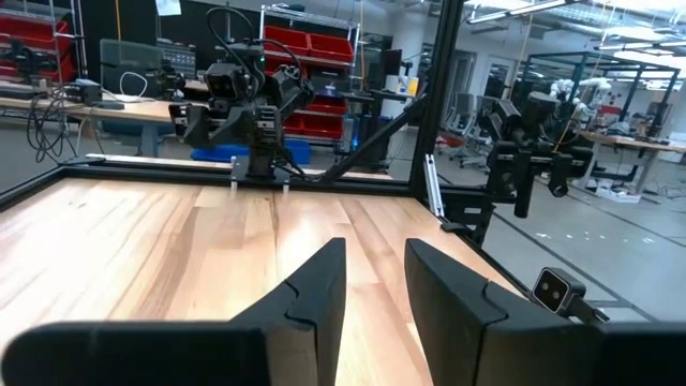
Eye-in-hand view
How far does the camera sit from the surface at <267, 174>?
It's roughly 0.764 m from the lens.
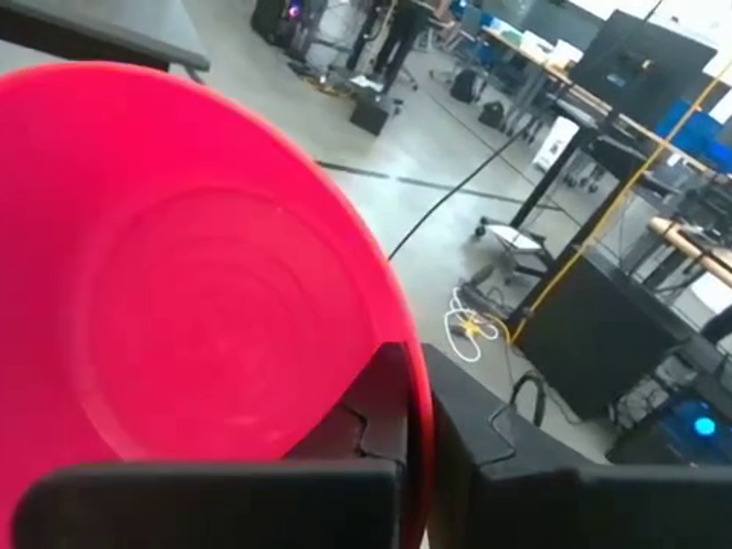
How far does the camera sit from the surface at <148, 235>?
It's roughly 0.128 m from the lens.
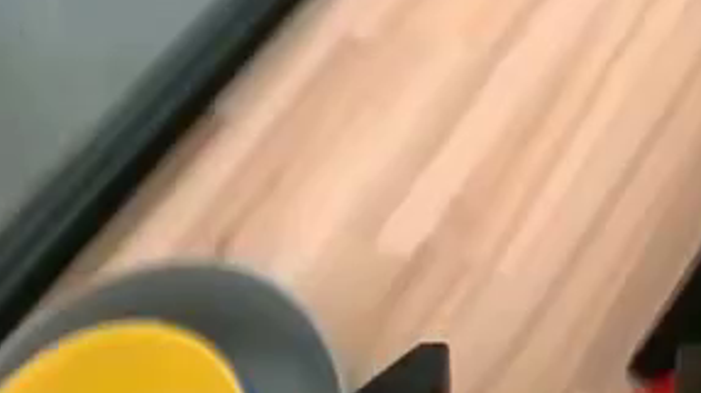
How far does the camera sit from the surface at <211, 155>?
It's roughly 0.451 m from the lens.
